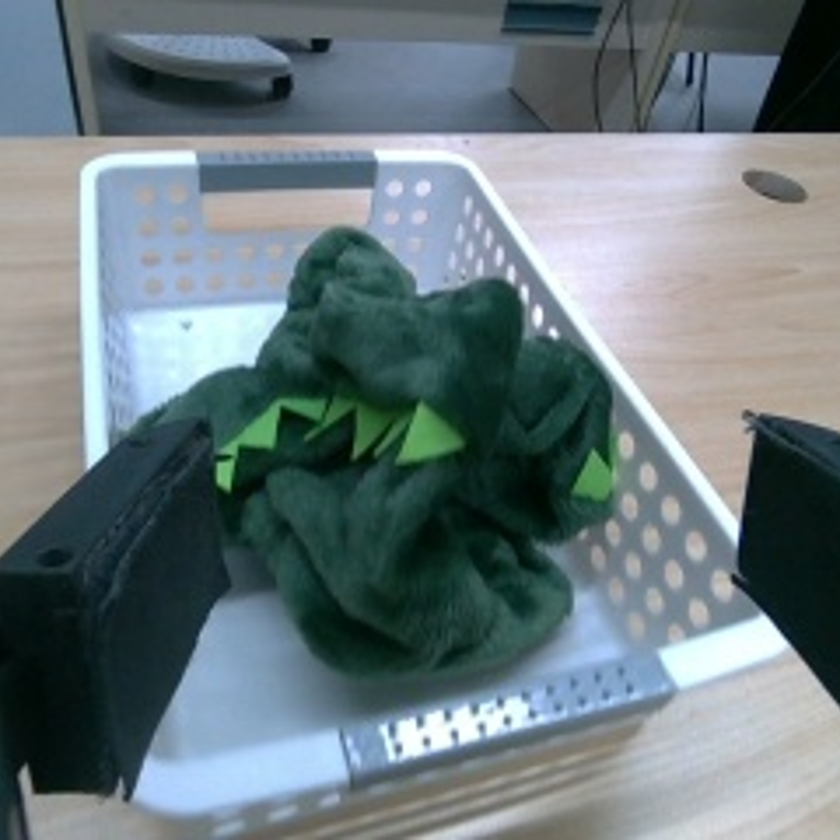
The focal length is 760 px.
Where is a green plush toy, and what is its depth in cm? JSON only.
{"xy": [411, 425], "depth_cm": 19.7}
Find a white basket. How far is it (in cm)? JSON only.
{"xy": [257, 726], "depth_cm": 23.1}
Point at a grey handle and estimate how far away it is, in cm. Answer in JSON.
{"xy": [229, 169], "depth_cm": 32.4}
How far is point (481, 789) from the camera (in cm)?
22.9
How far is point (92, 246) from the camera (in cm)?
26.5
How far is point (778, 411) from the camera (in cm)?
37.6
